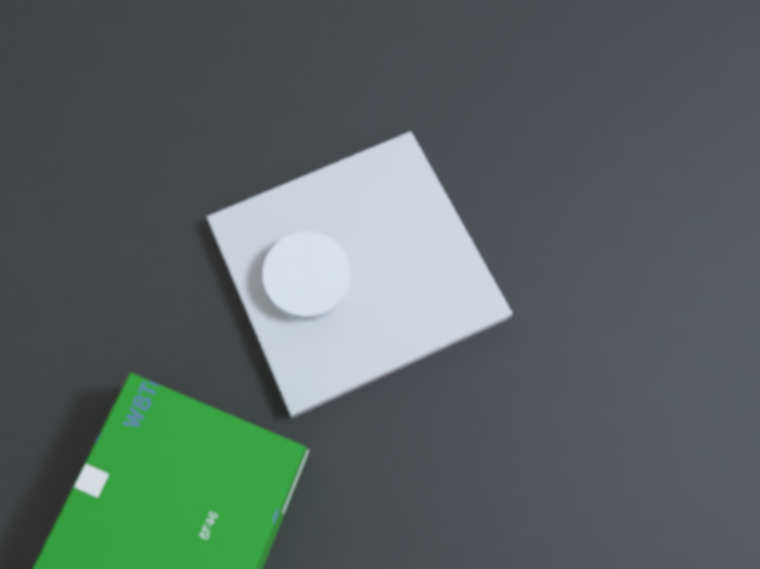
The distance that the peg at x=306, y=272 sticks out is 1 cm.
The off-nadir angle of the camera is 17 degrees.
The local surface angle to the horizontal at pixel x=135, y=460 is 0 degrees.
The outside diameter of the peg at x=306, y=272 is 3 cm.
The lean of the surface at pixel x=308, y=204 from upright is 90 degrees.
